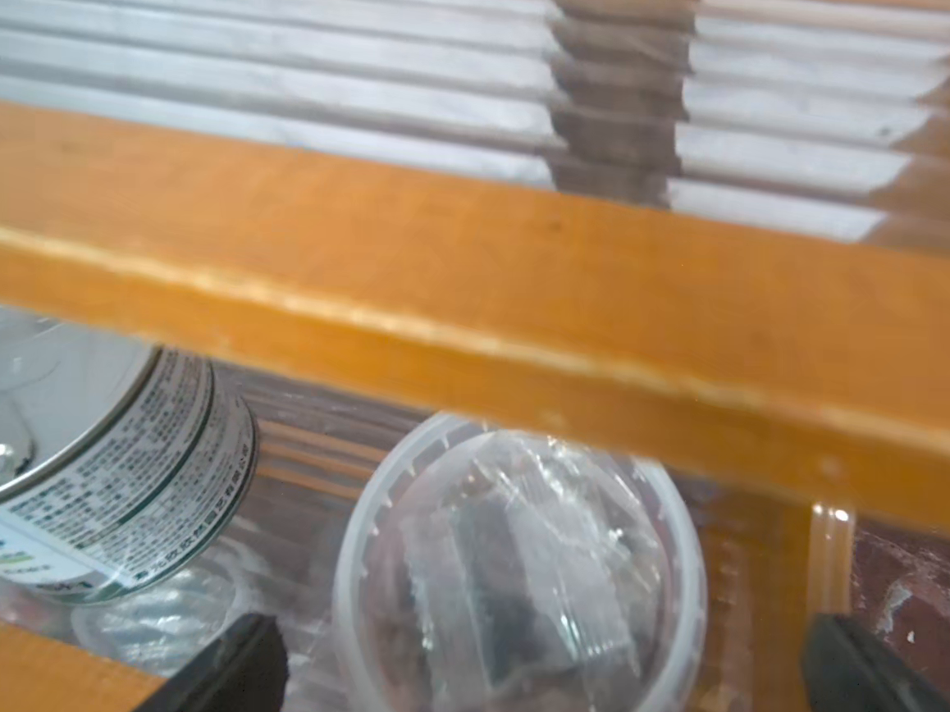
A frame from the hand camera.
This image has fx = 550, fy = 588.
The arm's lateral step to align the jaws with the silver tin @ <54, 449> is 0.11m left.
To be aimed dead at the silver tin @ <54, 449>, I should move in my camera view up.
Along where the gripper points, the separation between its tips and the silver tin @ <54, 449> is 0.03m.
